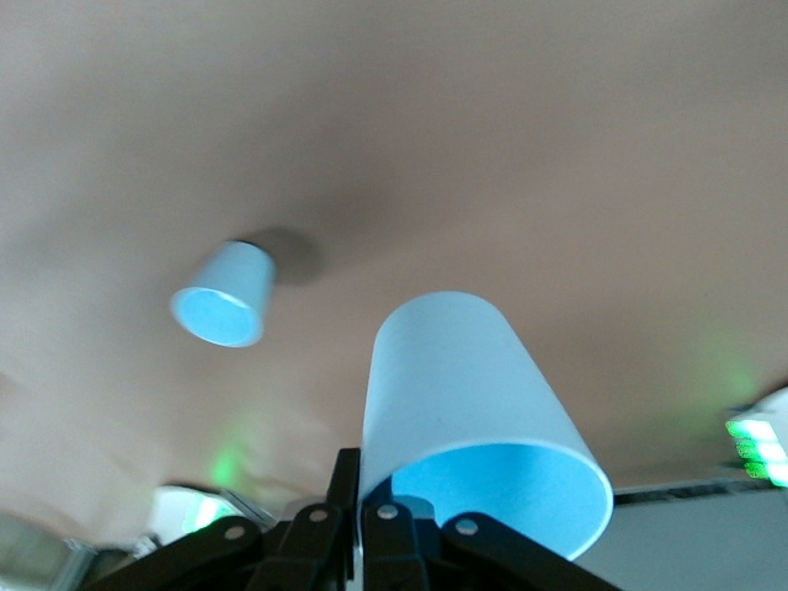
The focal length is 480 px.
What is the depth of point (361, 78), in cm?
34.6
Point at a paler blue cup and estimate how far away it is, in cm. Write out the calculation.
Pixel: (223, 304)
Endpoints: (198, 335), (272, 259)
Apparent size = sqrt((272 - 198)^2 + (335 - 259)^2) = 106 px
Real size: about 9.9 cm
Depth = focal length * real size / apparent size = 480 * 9.9 / 106 = 44.8 cm
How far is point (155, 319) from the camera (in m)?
0.550
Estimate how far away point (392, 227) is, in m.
0.436
